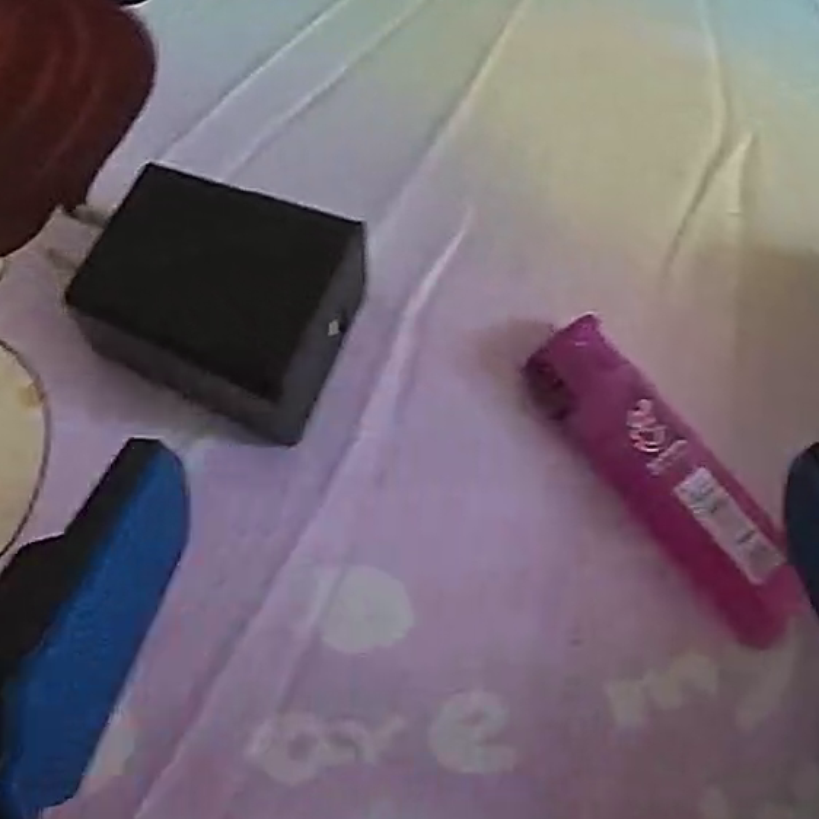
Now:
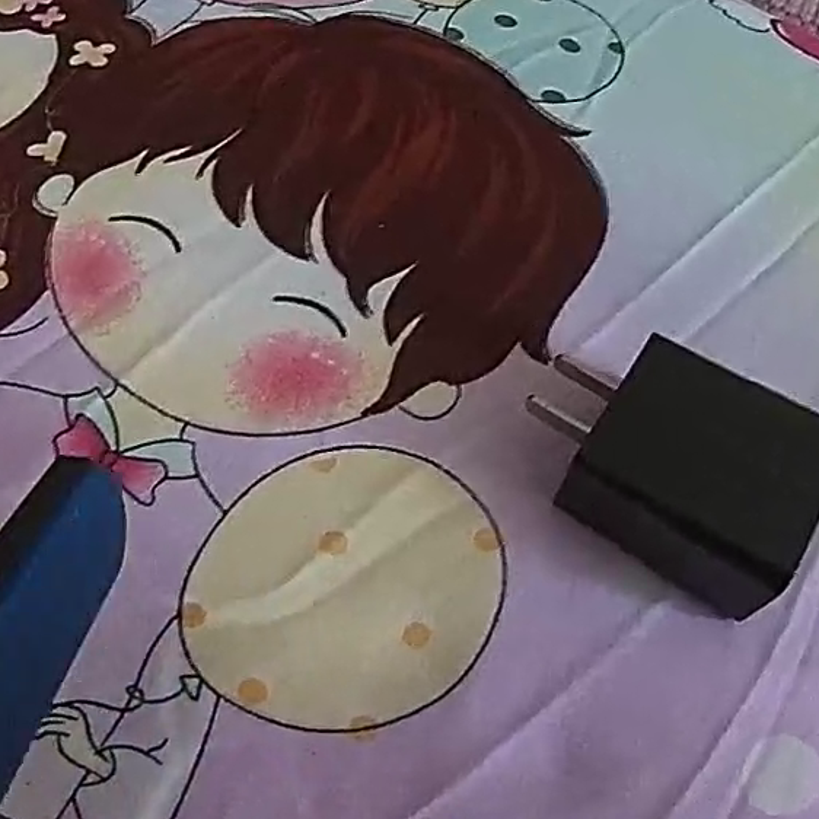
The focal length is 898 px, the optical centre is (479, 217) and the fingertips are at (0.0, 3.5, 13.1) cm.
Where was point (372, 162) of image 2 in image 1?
out of view
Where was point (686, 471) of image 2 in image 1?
[169, 292]
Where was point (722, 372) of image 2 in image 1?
[221, 190]
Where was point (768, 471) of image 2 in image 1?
[253, 278]
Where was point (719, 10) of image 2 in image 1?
out of view
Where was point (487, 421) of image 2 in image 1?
[32, 285]
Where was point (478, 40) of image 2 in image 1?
out of view
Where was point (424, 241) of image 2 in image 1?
out of view
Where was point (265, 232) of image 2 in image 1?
out of view
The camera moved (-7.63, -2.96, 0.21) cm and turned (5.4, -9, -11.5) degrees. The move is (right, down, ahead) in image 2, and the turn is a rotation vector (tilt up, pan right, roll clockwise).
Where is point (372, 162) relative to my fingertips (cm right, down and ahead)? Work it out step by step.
Same point in image 1: out of view, so can't triangulate
Estimated depth ≈ 23.6 cm
Right of the camera = (x − centre x) × depth / focal length = (372 − 479) × 23.6 / 898 = -2.8 cm
Down from the camera = (y − centre y) × depth / focal length = (162 − 217) × 23.6 / 898 = -1.4 cm
Offset = (right, down, depth) − fingertips = (-2.8, -1.4, 23.6) − (0.0, 3.5, 13.1) = (-2.8, -4.9, 10.5) cm
Is that point where the fingertips would close? no
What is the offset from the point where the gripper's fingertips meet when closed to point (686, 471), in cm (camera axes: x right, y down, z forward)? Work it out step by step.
Same point in image 1: (169, 292)
Lens distortion: small
Corrected for the turn = (169, 292) rotated by (-5.4, 9, 11.5) degrees = (300, 325)
Shift in x = 300 − 686 = -386 px
Pixels from centre = 300 − 479 = -179 px
Depth = (focal length × move right − pixels from centre × move ahead) / shift = (898 × (-7.63) − (-179) × 0.21) / (-386) = (-6851.74 − (-37.59)) / (-386) = -6814.15 / (-386) = 17.7 cm
Right of the camera ≈ 4.3 cm
Down from the camera ≈ 5.2 cm
Offset = (right, down, depth) − fingertips = (4.3, 5.2, 17.7) − (0.0, 3.5, 13.1) = (4.3, 1.7, 4.6) cm
Is that point where the fingertips would close? no
